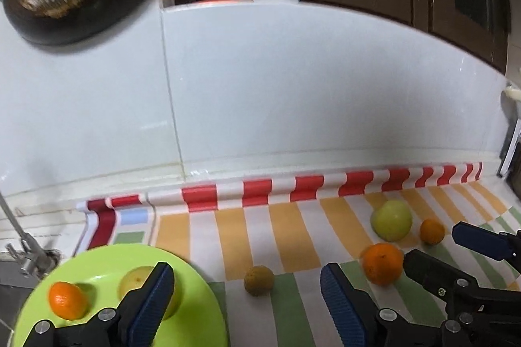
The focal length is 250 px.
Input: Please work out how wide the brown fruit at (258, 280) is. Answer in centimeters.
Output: 2.7
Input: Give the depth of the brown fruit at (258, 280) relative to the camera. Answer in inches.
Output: 8.1
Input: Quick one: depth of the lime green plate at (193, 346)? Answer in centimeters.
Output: 16.2
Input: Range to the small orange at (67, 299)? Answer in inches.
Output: 6.4
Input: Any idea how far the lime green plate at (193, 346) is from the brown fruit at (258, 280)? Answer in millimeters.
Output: 80
